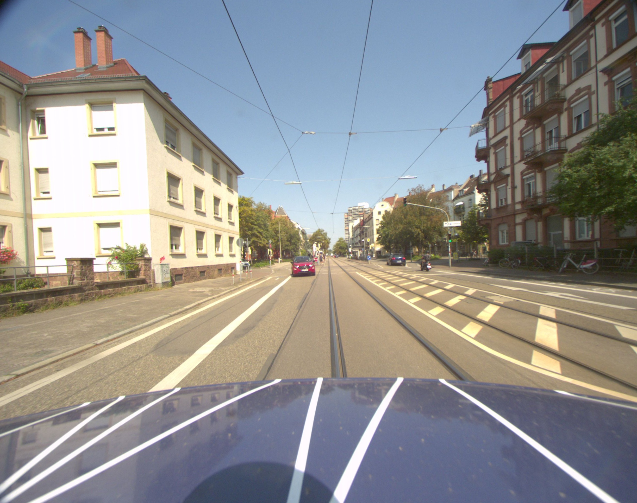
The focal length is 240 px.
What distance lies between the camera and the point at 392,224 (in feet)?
176

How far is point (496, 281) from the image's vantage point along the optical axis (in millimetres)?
12439

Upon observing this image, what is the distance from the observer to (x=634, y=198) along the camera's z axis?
27.3 feet

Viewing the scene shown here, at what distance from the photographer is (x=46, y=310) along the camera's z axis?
735cm

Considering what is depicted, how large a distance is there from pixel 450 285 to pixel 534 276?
221 inches

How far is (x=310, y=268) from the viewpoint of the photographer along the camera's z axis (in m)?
18.0

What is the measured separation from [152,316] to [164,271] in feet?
19.2

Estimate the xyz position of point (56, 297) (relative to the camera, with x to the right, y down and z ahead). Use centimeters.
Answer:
(-849, 149, 770)

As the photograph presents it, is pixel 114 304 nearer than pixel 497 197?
Yes

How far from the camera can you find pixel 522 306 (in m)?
6.90

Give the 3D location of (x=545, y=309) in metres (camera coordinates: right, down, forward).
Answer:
(6.33, 1.61, 6.52)

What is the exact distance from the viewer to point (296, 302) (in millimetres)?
8531

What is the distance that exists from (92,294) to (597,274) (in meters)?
21.4

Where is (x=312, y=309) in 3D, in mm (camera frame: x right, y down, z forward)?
(-195, 1831, 7454)

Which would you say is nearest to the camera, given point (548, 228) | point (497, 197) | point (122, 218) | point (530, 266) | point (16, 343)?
point (16, 343)

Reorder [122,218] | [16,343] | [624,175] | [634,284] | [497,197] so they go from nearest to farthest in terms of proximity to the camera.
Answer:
[16,343] → [624,175] → [634,284] → [122,218] → [497,197]

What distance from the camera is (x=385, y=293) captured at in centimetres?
1025

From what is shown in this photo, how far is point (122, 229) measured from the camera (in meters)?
11.9

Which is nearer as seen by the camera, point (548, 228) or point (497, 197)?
point (548, 228)

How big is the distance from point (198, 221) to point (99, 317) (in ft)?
33.8

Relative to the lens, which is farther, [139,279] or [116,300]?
[139,279]

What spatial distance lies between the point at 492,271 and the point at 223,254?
20896 mm

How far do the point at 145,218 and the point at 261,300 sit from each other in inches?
308
